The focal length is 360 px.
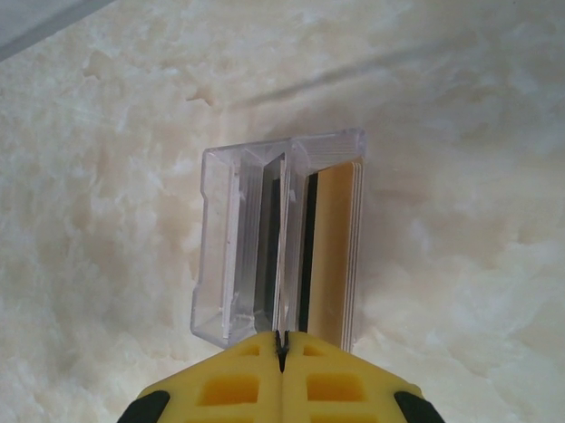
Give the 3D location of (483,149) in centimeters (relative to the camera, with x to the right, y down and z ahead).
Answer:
(9.4, -2.9, 16.7)

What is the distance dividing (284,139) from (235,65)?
0.114 m

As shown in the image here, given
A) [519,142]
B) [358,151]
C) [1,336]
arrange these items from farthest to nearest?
[1,336] > [519,142] > [358,151]

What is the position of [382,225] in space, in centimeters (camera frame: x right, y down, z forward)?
(5.3, 0.8, 18.9)

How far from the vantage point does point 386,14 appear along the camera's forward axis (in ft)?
0.641

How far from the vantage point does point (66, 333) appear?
346 millimetres

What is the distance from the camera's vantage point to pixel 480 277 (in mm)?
164

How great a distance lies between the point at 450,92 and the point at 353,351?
143mm

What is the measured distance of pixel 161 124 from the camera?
28.8 cm

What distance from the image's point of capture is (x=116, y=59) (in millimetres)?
327

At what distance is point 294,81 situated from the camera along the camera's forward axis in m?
0.224

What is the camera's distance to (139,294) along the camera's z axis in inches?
11.45

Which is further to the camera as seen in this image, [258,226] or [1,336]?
[1,336]

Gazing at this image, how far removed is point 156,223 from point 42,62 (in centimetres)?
27.7

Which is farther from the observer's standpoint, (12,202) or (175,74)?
(12,202)

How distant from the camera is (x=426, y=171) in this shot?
0.179 meters

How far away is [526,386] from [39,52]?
20.92 inches

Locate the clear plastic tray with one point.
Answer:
[228,250]
